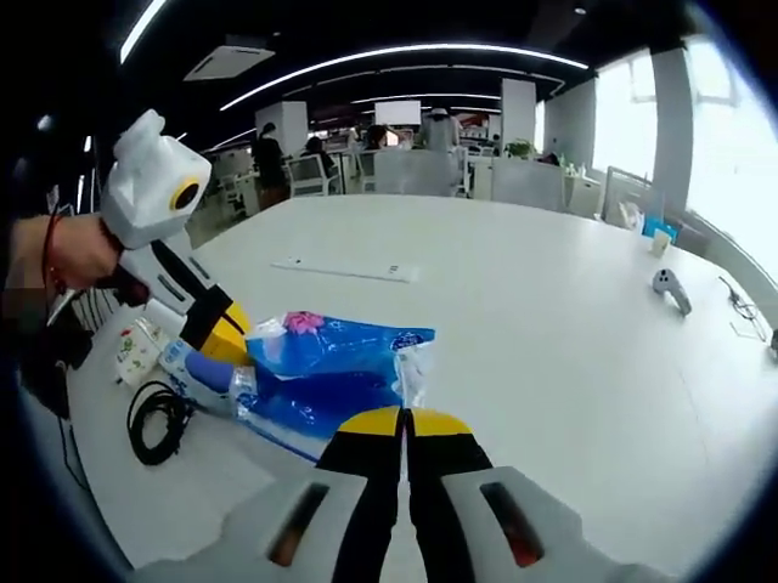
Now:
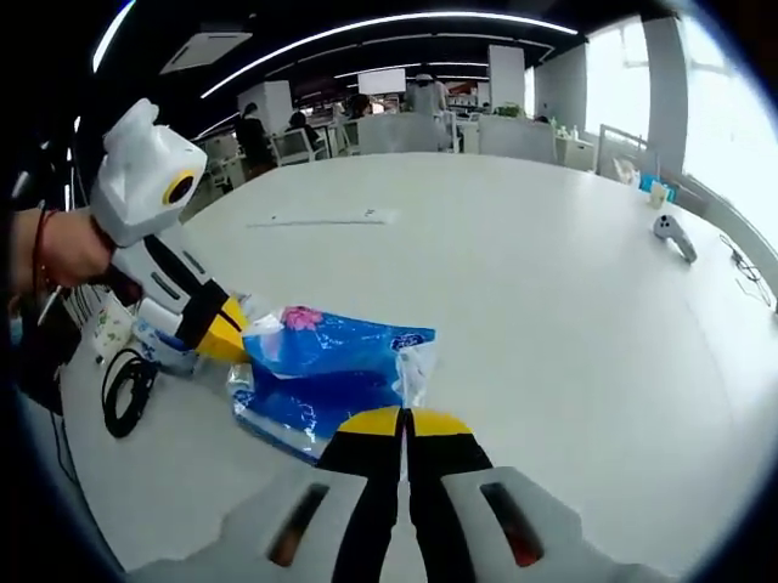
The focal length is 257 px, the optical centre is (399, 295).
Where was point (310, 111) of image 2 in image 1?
[325, 133]
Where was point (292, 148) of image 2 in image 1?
[306, 173]
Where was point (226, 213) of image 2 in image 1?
[244, 242]
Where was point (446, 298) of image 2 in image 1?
[460, 362]
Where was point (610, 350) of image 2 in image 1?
[596, 408]
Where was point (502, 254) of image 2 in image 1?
[510, 318]
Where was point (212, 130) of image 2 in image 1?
[227, 143]
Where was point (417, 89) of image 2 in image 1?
[432, 123]
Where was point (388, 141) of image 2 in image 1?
[402, 175]
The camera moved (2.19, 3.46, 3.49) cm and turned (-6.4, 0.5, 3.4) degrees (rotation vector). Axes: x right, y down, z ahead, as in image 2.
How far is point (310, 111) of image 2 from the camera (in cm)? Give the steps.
Same point in image 1: (325, 133)
Lens distortion: too large to triangulate
Depth: about 271.1 cm
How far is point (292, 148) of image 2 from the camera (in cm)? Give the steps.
Same point in image 1: (306, 173)
Lens distortion: too large to triangulate
Depth: about 239.1 cm
